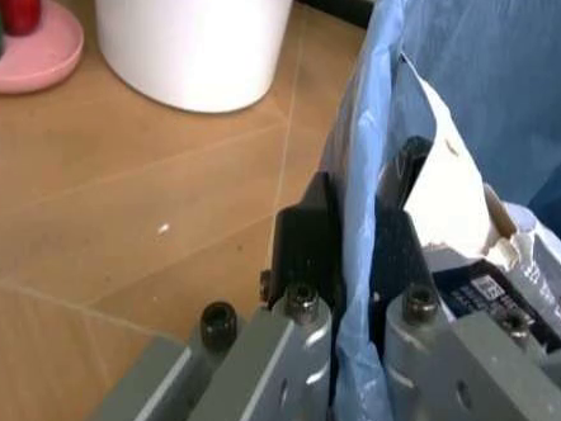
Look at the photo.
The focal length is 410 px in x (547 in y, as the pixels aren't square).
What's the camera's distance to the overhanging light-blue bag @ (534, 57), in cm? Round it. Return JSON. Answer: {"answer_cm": 18}
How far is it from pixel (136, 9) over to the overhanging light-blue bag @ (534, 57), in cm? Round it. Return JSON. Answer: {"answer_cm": 58}
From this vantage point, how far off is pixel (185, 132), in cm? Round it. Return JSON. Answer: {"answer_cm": 68}
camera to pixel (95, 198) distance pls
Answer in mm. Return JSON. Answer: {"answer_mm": 556}
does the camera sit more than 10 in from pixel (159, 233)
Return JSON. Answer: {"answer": true}
